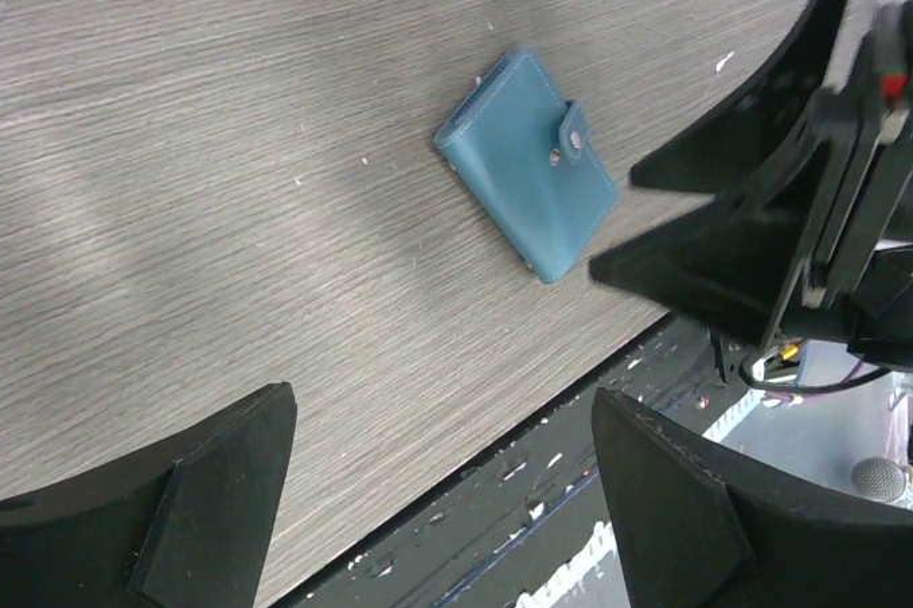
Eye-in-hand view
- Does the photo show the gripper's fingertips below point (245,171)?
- Yes.
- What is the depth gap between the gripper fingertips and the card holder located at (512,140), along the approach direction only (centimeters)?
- 18 cm in the pointing direction.
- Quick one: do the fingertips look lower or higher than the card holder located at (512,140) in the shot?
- The fingertips are lower in the shot.
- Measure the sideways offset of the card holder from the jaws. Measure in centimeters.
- From here, 4 cm right.
